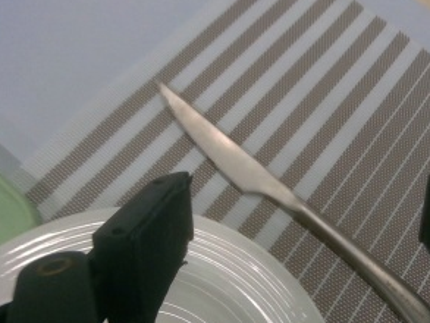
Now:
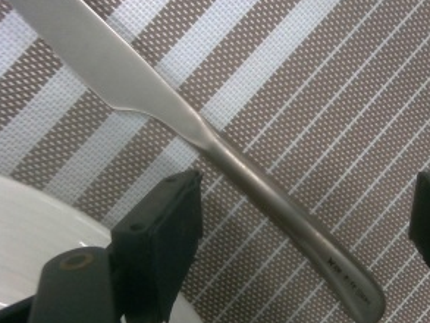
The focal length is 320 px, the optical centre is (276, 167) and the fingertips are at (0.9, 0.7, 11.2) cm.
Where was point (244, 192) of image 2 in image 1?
[322, 240]
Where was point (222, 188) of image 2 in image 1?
[308, 238]
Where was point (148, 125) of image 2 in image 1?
[262, 202]
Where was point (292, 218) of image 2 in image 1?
[355, 255]
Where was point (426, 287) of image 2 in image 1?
out of view
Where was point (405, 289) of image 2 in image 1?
out of view
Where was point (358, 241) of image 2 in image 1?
[405, 273]
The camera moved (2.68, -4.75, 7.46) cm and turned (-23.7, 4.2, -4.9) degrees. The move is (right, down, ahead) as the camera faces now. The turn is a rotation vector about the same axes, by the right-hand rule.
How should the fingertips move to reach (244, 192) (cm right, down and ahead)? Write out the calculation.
Same point in image 1: (322, 240)
Lens distortion: small
With the camera's turn undone = (322, 240) rotated by (23.7, -4.2, 4.9) degrees = (297, 108)
Disparity in y = 108 − 192 = -84 px
Pixels from centre = 108 − 167 = -59 px
Depth = (focal length × move down − pixels from centre × move ahead) ÷ disparity = (320 × (-4.75) − (-59) × 7.46) ÷ (-84) = (-1520 − (-440.14)) ÷ (-84) = -1079.86 ÷ (-84) = 12.9 cm
Right of the camera = (x − centre x) × depth ÷ focal length = (244 − 276) × 12.9 ÷ 320 = -1.3 cm
Down from the camera = (y − centre y) × depth ÷ focal length = (192 − 167) × 12.9 ÷ 320 = 1.0 cm
From the fingertips = (right, down, depth) − fingertips = (-1.3, 1.0, 12.9) − (0.9, 0.7, 11.2) = (-2.2, 0.3, 1.7) cm
Between the fingers? maybe
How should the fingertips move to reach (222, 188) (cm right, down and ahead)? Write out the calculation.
Same point in image 1: (308, 238)
Lens distortion: small
With the camera's turn undone = (308, 238) rotated by (23.7, -4.2, 4.9) degrees = (284, 105)
Disparity in y = 105 − 188 = -83 px
Pixels from centre = 105 − 167 = -62 px
Depth = (focal length × move down − pixels from centre × move ahead) ÷ disparity = (320 × (-4.75) − (-62) × 7.46) ÷ (-83) = (-1520 − (-462.52)) ÷ (-83) = -1057.48 ÷ (-83) = 12.7 cm
Right of the camera = (x − centre x) × depth ÷ focal length = (222 − 276) × 12.7 ÷ 320 = -2.1 cm
Down from the camera = (y − centre y) × depth ÷ focal length = (188 − 167) × 12.7 ÷ 320 = 0.8 cm
From the fingertips = (right, down, depth) − fingertips = (-2.1, 0.8, 12.7) − (0.9, 0.7, 11.2) = (-3.0, 0.1, 1.5) cm
Between the fingers? maybe
